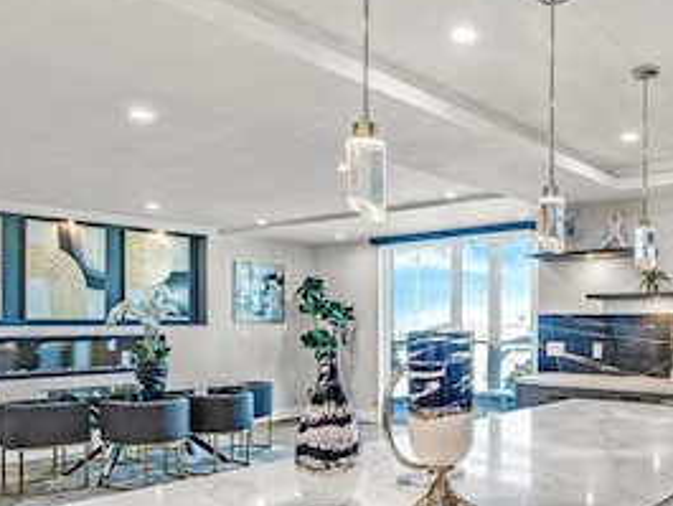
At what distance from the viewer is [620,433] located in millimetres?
2514

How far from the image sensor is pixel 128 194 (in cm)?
700

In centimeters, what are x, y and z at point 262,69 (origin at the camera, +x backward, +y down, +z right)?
(-300, -71, -26)

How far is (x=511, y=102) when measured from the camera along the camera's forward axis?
3622 mm

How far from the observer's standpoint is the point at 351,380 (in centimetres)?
936

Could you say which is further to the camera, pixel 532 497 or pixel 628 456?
pixel 628 456

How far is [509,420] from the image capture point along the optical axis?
2930 mm

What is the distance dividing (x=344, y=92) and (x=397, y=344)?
6.01 meters

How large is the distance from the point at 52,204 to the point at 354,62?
543 centimetres

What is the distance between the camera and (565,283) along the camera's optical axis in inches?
216

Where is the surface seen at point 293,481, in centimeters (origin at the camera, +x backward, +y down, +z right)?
(-193, 63, -11)

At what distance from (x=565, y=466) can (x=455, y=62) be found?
188cm

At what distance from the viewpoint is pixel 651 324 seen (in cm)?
500

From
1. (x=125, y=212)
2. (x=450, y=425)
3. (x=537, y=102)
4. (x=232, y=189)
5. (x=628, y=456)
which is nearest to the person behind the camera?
(x=450, y=425)

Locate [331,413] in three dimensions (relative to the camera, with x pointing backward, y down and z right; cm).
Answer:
(-160, 37, 0)

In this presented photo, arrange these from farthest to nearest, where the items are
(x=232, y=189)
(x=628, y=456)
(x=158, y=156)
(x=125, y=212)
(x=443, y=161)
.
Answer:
(x=125, y=212), (x=232, y=189), (x=158, y=156), (x=443, y=161), (x=628, y=456)

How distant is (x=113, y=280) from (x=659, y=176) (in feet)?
19.3

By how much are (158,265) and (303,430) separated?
23.8 feet

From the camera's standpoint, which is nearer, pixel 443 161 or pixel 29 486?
pixel 443 161

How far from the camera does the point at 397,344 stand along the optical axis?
8.87 meters

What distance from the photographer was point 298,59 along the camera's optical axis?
286 centimetres

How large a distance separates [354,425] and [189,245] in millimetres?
7570

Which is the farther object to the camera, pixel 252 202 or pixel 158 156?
pixel 252 202
